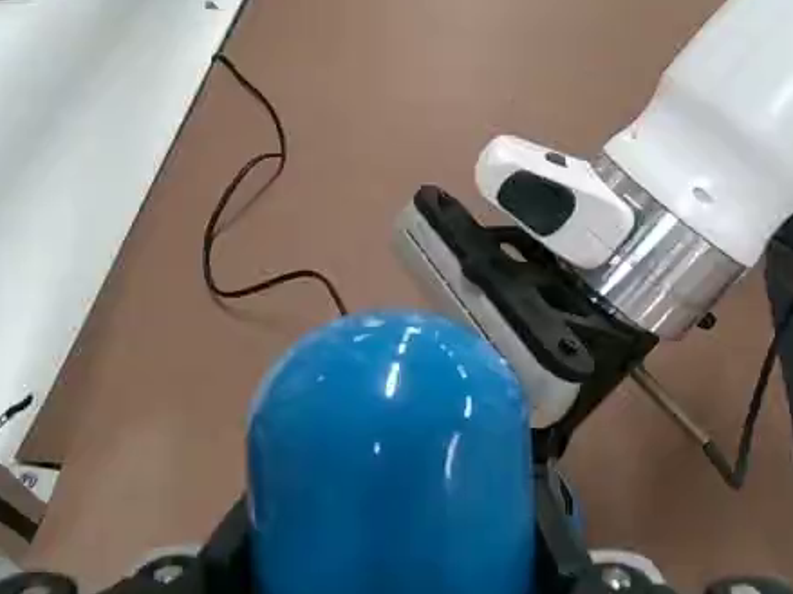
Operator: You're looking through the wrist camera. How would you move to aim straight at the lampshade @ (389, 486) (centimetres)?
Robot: left 0, up 2
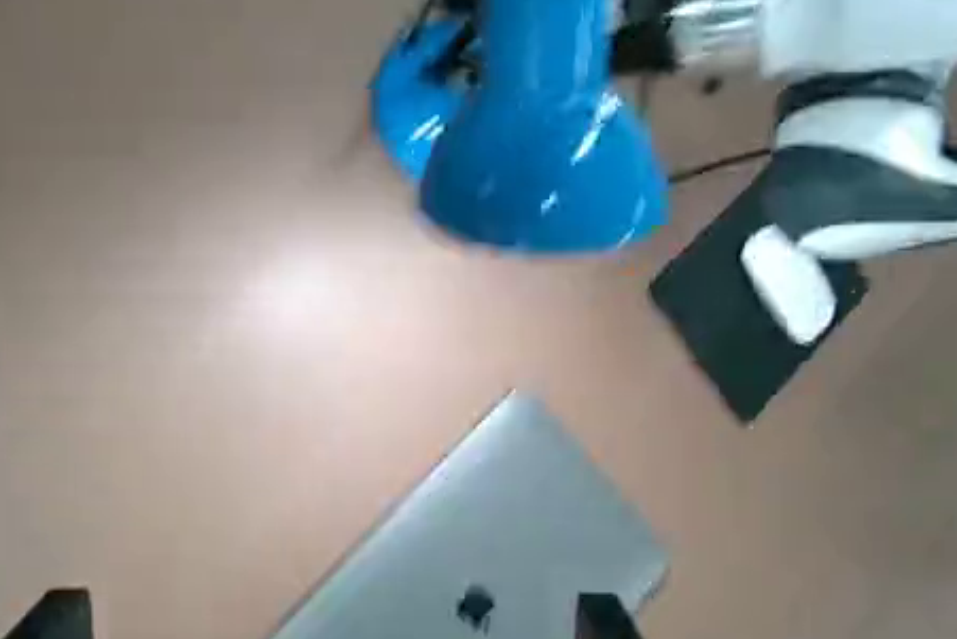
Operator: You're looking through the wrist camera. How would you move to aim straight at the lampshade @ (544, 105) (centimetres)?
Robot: right 7, up 12
